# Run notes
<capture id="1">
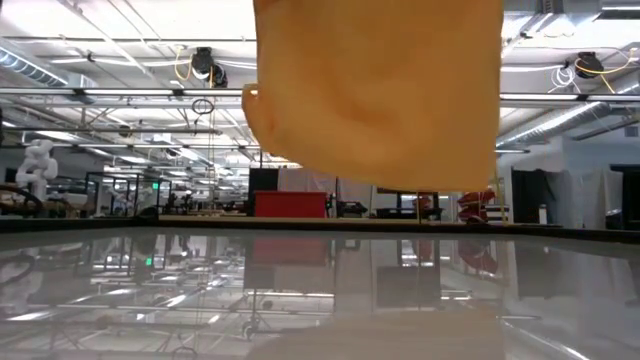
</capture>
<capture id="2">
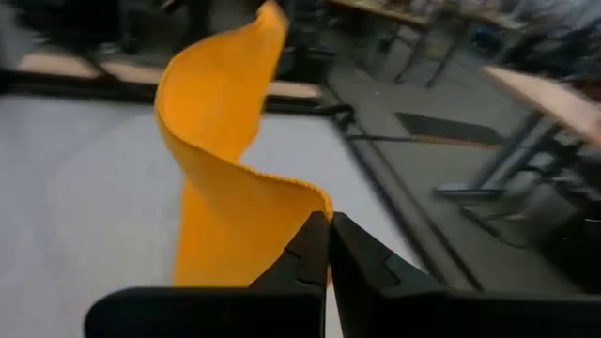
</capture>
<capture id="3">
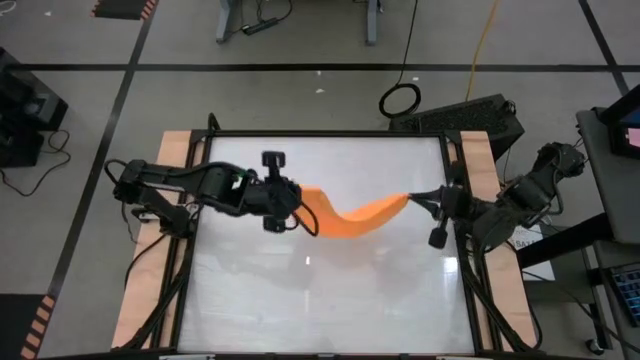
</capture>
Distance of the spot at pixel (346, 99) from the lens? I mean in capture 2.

The camera is 9.9 ft from the spot at pixel (346, 99).

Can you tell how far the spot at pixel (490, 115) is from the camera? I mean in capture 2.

12.4 ft from the camera.

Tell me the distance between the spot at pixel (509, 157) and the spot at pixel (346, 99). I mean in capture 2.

roughly 4.9 ft

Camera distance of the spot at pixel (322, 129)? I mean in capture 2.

2.8 ft from the camera.

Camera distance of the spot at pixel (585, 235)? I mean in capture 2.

The spot at pixel (585, 235) sits about 6.4 ft away.

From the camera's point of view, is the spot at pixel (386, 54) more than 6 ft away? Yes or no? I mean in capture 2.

yes

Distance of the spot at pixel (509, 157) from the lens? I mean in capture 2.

Depth: 7.5 ft.

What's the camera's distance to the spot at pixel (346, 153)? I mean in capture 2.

That's 2.6 ft.

